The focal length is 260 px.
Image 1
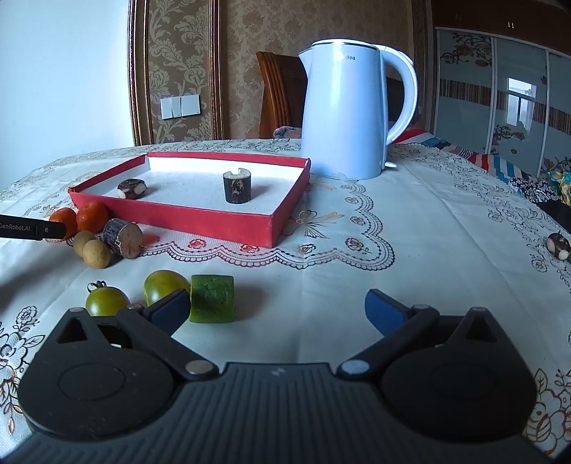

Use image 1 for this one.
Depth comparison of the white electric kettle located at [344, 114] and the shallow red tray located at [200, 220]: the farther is the white electric kettle.
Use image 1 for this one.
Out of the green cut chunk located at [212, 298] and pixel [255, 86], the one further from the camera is pixel [255, 86].
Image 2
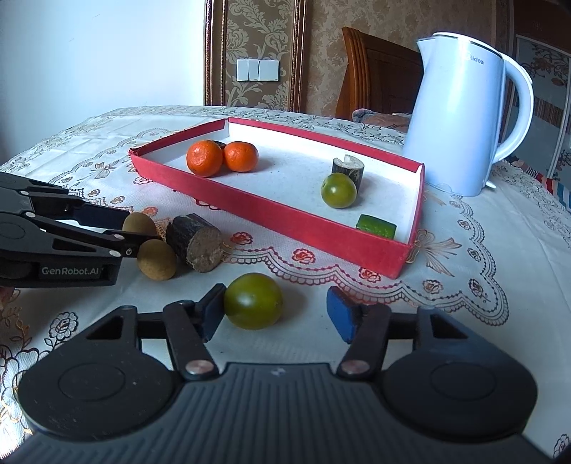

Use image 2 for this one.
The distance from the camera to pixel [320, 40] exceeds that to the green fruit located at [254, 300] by 34in.
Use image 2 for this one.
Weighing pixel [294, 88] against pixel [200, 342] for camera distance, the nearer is pixel [200, 342].
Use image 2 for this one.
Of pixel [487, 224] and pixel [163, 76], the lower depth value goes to pixel [487, 224].
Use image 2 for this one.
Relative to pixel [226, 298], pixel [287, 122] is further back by 17in.
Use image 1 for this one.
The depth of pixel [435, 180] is 17in.
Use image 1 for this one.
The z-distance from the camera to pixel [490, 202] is 14in.
